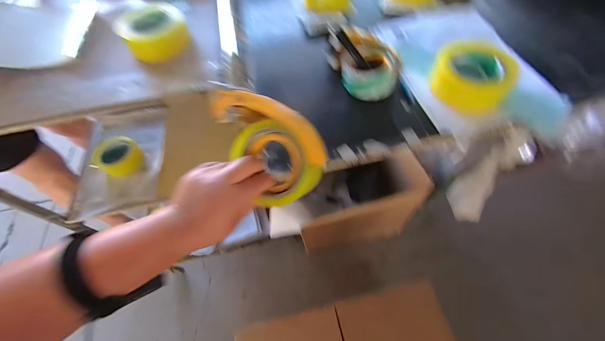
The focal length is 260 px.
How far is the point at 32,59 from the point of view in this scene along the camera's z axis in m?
0.680

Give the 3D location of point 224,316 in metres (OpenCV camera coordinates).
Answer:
(-0.320, 0.599, 1.073)

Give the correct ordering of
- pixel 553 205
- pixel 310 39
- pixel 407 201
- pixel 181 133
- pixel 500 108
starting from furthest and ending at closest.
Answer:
1. pixel 553 205
2. pixel 407 201
3. pixel 181 133
4. pixel 310 39
5. pixel 500 108

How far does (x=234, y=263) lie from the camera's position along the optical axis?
113.9 cm

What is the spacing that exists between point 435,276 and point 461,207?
0.508 metres

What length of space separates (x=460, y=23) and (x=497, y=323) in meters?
0.966

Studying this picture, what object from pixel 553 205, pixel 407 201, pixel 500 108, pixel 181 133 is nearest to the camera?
pixel 500 108

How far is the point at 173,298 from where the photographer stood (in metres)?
1.068

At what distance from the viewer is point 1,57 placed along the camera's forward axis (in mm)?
619

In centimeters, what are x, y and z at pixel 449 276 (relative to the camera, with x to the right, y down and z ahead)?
(61.8, 44.6, 109.4)

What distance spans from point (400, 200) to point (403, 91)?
0.465 m

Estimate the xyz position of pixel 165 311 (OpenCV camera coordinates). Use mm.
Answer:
(-550, 563, 1046)

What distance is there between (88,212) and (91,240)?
51.7 cm

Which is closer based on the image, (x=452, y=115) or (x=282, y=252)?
(x=452, y=115)

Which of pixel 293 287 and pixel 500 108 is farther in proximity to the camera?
pixel 293 287

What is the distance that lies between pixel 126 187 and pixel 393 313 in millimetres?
840

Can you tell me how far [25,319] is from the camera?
0.219 metres

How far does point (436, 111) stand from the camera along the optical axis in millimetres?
450

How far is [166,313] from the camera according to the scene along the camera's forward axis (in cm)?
104.4

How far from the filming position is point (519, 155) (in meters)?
0.876

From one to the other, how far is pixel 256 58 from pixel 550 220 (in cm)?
113.9

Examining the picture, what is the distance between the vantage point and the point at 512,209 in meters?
1.053

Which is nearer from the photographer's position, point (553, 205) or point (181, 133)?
point (181, 133)
